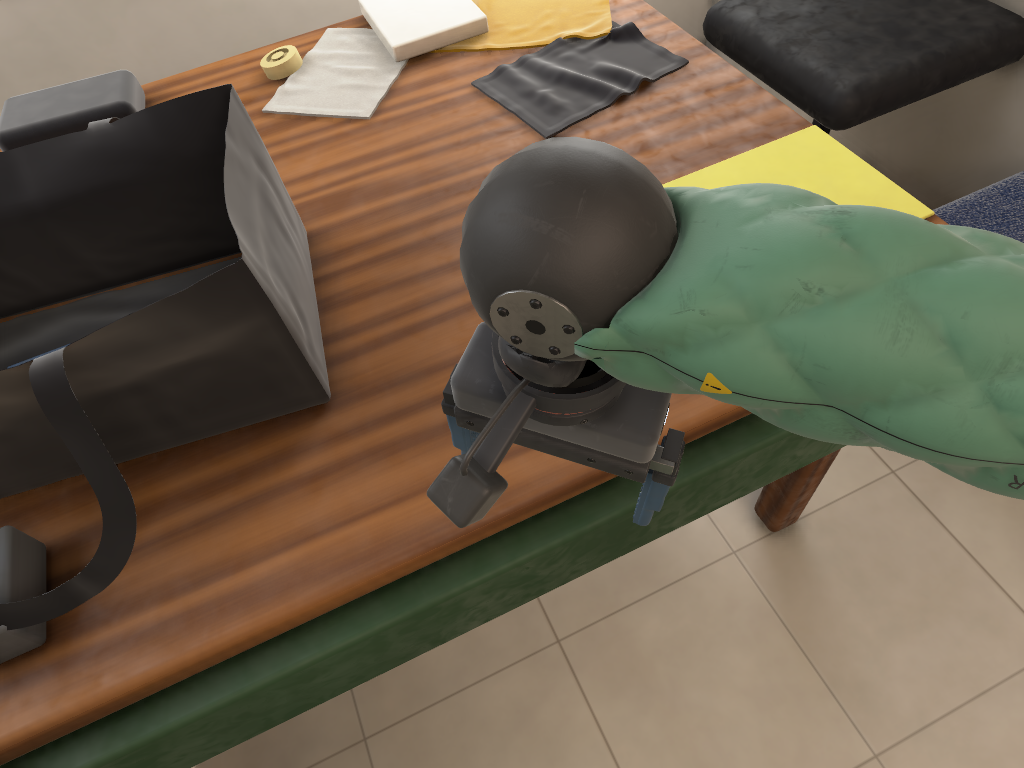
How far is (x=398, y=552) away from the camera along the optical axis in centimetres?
61.7

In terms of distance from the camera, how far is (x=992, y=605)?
1.216m

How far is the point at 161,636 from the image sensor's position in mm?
595

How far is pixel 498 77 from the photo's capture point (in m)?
1.076

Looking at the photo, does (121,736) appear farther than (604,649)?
No

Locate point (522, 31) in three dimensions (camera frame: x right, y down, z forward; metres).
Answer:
(0.019, -0.629, 1.157)

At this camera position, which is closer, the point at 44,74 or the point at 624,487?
the point at 624,487

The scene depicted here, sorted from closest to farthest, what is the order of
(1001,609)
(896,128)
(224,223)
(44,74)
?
1. (224,223)
2. (1001,609)
3. (44,74)
4. (896,128)

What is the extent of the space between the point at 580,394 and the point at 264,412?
0.516m

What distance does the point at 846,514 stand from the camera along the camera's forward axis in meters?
1.346

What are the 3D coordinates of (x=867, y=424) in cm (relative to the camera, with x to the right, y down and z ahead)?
(12.1, 1.4, 22.2)

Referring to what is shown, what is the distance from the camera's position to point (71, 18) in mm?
1498

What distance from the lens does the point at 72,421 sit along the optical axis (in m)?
0.522

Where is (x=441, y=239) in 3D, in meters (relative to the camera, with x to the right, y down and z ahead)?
(-0.094, -0.193, 0.867)

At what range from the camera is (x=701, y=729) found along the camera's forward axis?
1.150 metres

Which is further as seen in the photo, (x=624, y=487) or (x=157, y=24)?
(x=157, y=24)

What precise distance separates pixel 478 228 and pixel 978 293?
16.3 cm

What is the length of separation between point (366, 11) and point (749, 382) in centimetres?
125.2

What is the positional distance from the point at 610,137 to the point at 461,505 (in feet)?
2.667

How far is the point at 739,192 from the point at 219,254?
819 mm

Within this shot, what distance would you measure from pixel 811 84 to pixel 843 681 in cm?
114.5

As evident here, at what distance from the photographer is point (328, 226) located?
90.8 centimetres

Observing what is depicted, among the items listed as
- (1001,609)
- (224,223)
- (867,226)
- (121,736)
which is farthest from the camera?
(1001,609)
